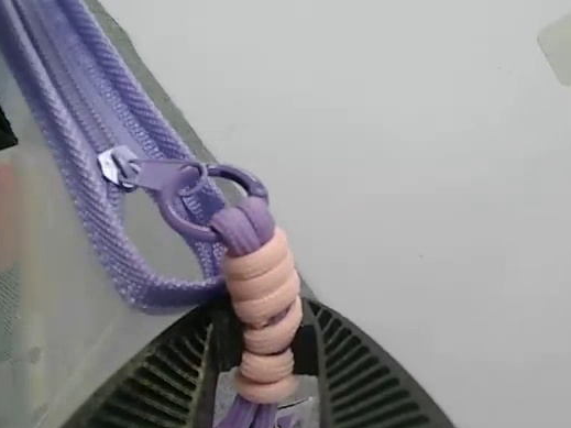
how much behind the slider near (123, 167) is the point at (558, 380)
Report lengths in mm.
By about 389 mm.
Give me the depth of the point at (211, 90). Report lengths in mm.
562 mm, roughly.
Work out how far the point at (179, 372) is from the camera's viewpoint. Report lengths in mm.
Close to 95 mm.
